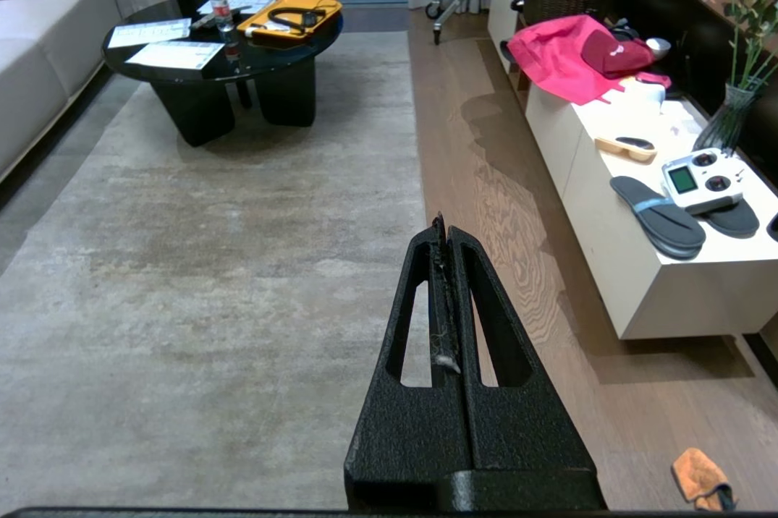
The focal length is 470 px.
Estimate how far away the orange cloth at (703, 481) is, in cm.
103.0
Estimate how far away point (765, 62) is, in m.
1.097
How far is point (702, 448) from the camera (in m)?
1.134
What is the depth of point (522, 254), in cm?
158.9
